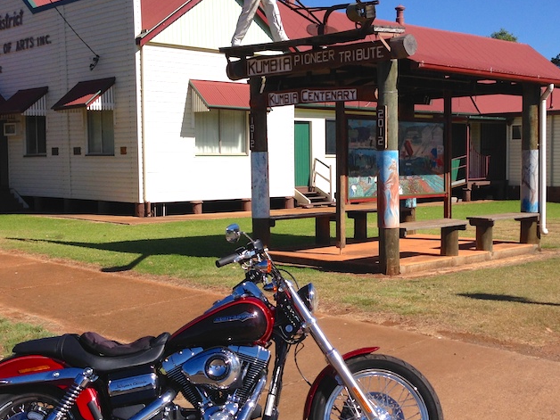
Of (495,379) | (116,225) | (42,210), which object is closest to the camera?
(495,379)

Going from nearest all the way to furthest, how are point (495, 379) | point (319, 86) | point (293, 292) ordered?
point (293, 292) → point (495, 379) → point (319, 86)

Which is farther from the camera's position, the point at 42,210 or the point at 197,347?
the point at 42,210

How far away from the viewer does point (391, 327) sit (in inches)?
304

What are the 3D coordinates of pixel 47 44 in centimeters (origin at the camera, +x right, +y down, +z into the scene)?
(-695, -497, 2423)

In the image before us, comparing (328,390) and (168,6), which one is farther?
(168,6)

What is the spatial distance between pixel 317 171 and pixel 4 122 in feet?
33.5

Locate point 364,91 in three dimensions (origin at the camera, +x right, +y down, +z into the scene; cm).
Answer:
(130, -183, 1225)

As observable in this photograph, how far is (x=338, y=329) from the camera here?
7.65 metres

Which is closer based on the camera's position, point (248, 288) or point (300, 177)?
point (248, 288)

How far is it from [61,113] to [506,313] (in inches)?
725

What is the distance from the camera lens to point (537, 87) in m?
13.9

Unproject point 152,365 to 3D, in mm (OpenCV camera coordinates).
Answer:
(-665, 814, 4222)

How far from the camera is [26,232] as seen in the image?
17.6 m

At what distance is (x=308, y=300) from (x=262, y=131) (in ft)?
27.2

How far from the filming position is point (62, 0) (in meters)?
23.3

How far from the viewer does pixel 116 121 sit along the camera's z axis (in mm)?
22010

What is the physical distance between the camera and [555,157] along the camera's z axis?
2915cm

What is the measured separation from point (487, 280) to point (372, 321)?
119 inches

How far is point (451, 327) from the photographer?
7.70m

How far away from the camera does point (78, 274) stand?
1129cm

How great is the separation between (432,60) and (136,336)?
6.31 metres

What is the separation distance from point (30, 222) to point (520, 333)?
1544 cm
